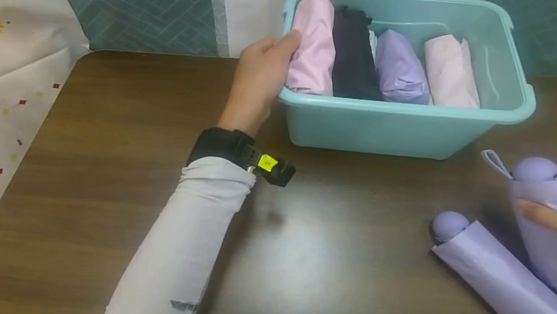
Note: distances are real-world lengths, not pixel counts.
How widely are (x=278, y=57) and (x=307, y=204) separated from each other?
0.736ft

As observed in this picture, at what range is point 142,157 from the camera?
1.763ft

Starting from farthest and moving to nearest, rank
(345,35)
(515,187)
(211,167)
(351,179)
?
(351,179), (345,35), (515,187), (211,167)

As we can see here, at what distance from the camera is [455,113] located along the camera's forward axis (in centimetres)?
39.8

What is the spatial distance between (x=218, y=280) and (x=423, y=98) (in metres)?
0.337

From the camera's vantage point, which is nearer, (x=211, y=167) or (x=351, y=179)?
(x=211, y=167)

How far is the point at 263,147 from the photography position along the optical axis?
0.539 meters

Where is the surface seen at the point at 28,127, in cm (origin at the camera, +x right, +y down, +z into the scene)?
(-43.0, -5.6, 61.5)

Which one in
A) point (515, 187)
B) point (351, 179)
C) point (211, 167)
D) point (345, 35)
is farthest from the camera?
point (351, 179)

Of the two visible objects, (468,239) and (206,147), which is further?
(468,239)

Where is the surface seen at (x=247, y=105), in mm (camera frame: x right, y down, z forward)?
(-31, -56, 352)

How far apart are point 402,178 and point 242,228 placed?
23.4 cm

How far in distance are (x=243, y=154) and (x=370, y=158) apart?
244 millimetres

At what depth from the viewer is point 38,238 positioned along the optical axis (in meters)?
0.470

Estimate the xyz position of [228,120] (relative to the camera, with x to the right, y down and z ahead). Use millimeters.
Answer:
(-49, -40, 350)

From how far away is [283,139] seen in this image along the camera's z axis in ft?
1.779

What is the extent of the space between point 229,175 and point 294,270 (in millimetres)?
190

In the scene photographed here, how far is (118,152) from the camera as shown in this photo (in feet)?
1.771

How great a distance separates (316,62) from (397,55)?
0.109 metres

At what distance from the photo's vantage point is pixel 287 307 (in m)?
0.432

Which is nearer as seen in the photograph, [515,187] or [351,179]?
[515,187]

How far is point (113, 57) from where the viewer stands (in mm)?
624

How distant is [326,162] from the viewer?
1.735 ft
